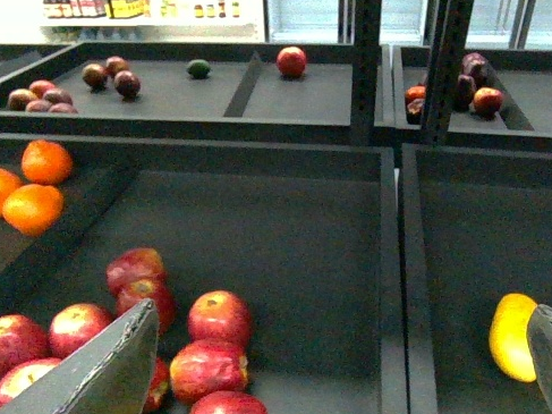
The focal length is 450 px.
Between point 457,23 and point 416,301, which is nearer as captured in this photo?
point 416,301

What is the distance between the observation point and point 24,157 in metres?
0.94

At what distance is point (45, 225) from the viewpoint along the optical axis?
0.80 m

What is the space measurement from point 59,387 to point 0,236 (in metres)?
0.87

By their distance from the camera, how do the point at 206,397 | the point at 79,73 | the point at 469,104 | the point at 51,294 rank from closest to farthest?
the point at 206,397, the point at 51,294, the point at 469,104, the point at 79,73

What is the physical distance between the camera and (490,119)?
1191 mm

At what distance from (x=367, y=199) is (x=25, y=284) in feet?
1.98

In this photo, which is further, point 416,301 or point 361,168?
point 361,168

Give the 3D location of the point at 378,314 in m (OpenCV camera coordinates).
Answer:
(0.143, 0.151, 0.622)

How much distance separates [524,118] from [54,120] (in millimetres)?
1142

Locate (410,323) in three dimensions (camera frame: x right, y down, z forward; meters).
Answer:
(0.160, 0.138, 0.522)

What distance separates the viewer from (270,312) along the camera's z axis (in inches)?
25.09

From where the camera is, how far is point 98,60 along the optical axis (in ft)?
5.82

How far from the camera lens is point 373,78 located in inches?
34.39

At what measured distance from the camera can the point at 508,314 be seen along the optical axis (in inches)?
21.53

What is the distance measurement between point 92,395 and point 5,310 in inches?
27.39

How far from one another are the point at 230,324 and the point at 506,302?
0.36 meters

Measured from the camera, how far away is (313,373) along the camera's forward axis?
0.55m

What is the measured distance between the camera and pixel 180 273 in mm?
723

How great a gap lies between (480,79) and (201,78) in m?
0.91

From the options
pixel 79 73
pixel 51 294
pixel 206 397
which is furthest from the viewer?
pixel 79 73

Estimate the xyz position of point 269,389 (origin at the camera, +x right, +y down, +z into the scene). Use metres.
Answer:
(-0.008, 0.219, 0.536)

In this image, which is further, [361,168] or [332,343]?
[361,168]
